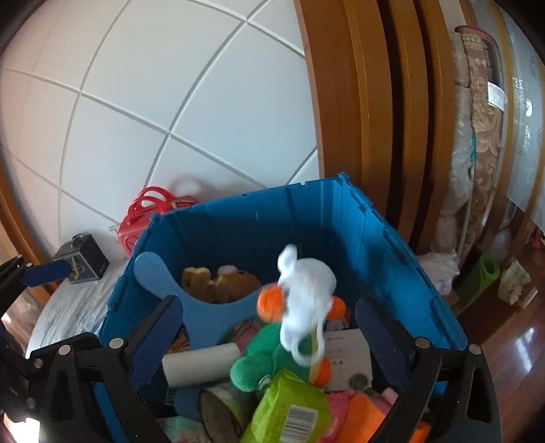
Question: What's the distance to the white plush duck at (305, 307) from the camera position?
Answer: Close to 0.193m.

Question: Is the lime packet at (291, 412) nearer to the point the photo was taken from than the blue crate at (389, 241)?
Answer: yes

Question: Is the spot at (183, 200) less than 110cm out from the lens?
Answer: yes

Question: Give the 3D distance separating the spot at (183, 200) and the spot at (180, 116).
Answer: Approximately 0.263m.

